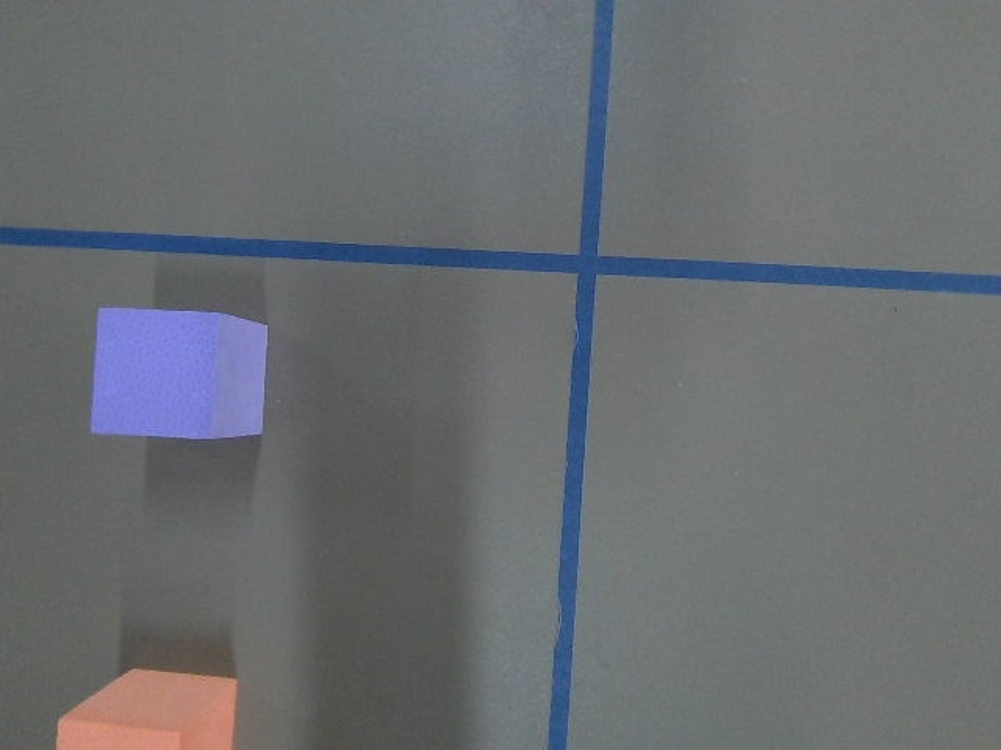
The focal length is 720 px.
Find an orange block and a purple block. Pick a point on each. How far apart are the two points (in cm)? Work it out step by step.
Orange block: at (147, 710), depth ≈ 35.7 cm
Purple block: at (179, 374), depth ≈ 34.3 cm
Offset across the image ≈ 16.8 cm
Depth offset = 35.7 − 34.3 = 1.4 cm
Straight-line distance = √(offset across the image² + depth offset²) = √(16.8² + 1.4²) = 16.9 cm
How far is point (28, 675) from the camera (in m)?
0.406
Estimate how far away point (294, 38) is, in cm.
40.6
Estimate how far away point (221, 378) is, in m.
0.349
